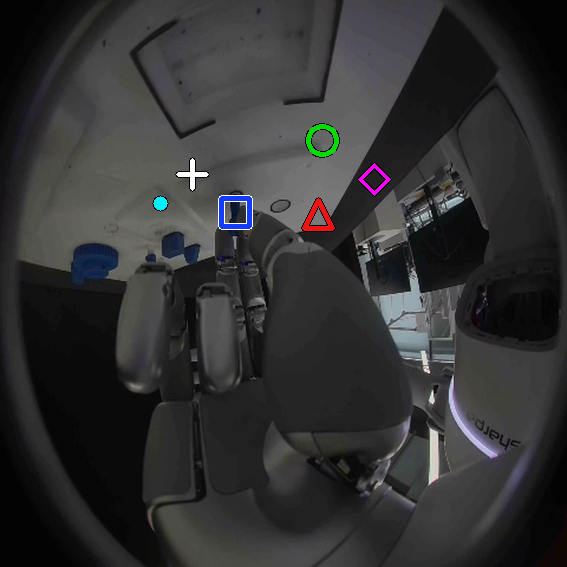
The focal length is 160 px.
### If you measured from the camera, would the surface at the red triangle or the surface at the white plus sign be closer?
The surface at the white plus sign.

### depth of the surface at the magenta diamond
Approximately 15.7 centimeters.

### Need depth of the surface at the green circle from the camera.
Approximately 9.5 centimeters.

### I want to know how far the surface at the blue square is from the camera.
Approximately 12.1 centimeters.

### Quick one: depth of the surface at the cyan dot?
Approximately 10.0 centimeters.

